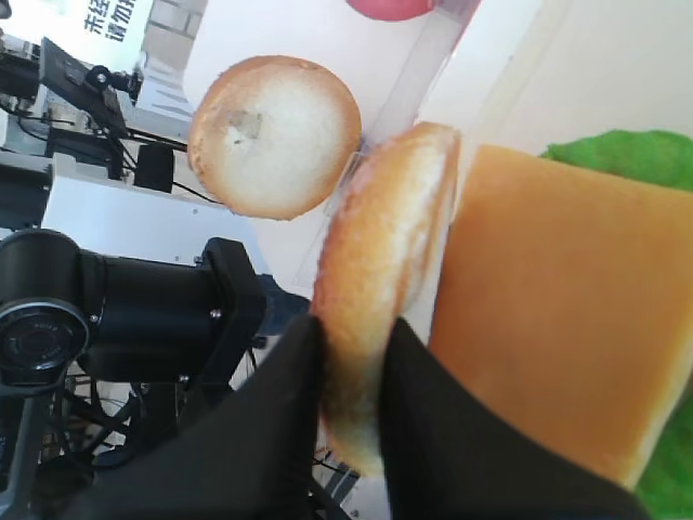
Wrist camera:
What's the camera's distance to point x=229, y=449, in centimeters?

about 6.8 cm

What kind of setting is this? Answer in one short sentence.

It is a pale work surface with sandwich-style food on it and black robot equipment alongside.

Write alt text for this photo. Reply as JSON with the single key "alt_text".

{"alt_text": "A dark gripper holds a piece of bun beside a square orange slice and some green leaves, with another round bun piece and black robot equipment to the left."}

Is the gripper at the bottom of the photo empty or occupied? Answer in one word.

Occupied

